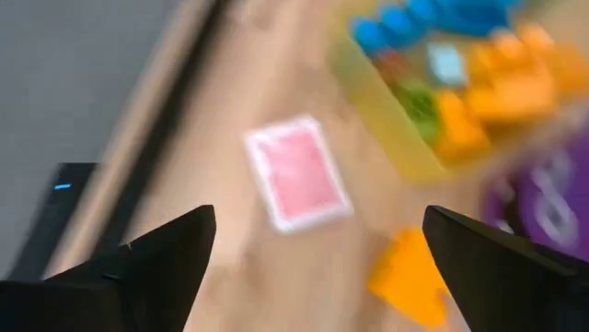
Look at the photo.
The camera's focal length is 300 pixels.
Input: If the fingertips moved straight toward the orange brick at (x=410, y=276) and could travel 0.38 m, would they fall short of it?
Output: Nope
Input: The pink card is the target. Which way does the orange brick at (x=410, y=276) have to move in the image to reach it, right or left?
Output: Left
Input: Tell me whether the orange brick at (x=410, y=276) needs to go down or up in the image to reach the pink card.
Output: Up
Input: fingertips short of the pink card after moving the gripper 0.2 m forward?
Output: Nope
